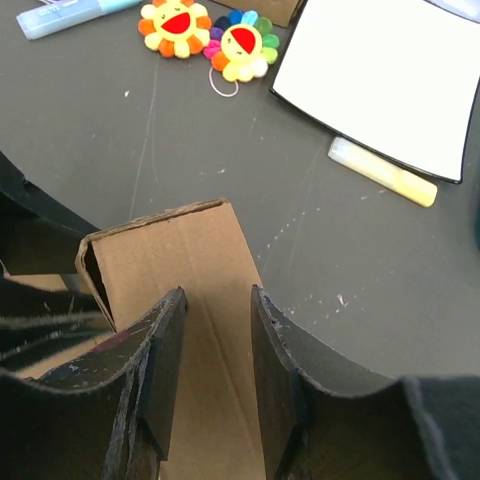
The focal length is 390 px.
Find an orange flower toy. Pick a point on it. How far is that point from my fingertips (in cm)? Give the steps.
Where the fingertips would meet: at (216, 296), depth ≈ 14.9 cm
Orange flower toy: at (173, 25), depth ≈ 36.5 cm
Forward = object depth - fingertip depth = 36.5 - 14.9 = 21.6 cm
Right of the fingertips ≈ -4.5 cm
Down from the fingertips ≈ -22.5 cm
Distance = sqrt(forward^2 + right^2 + down^2) = sqrt(21.6^2 + (-4.5)^2 + (-22.5)^2) = 31.5 cm
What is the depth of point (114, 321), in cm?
14.4
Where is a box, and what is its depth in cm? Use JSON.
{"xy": [191, 247], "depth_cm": 15.6}
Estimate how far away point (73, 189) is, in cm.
33.0
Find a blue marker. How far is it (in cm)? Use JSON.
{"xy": [49, 19], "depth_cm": 34.5}
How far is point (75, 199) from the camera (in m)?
0.329
